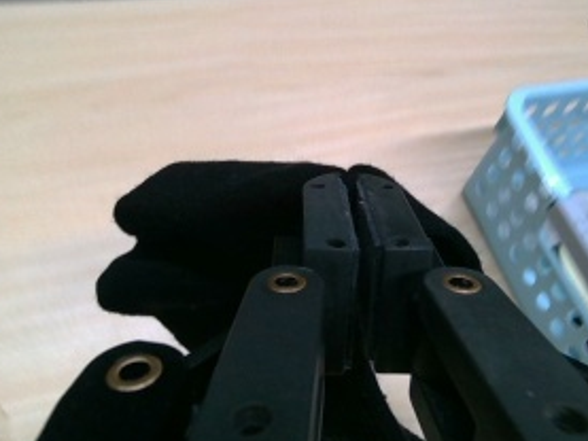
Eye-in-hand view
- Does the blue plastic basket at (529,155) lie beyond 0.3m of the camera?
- nope
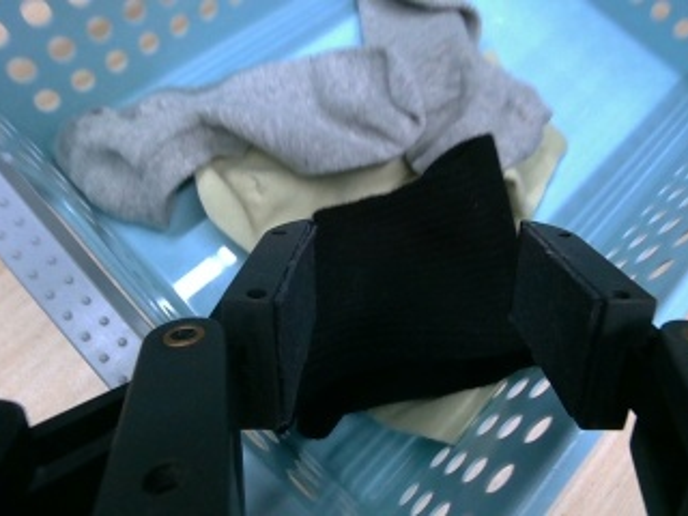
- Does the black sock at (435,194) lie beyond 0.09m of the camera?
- yep
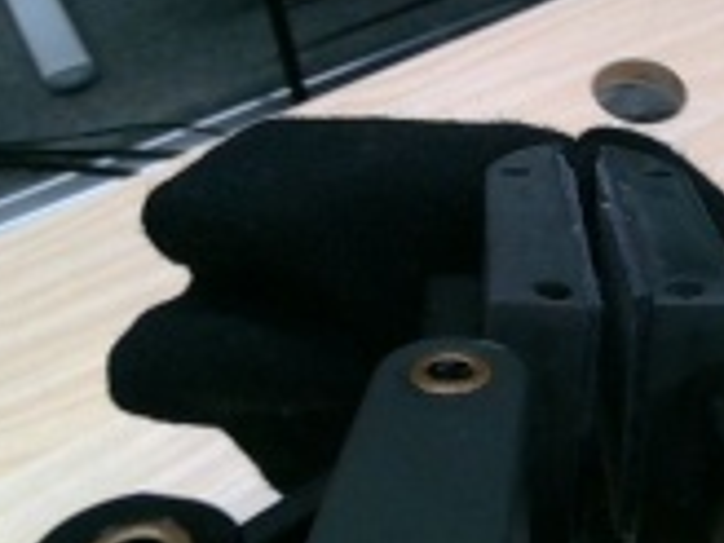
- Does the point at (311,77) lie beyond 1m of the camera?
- yep
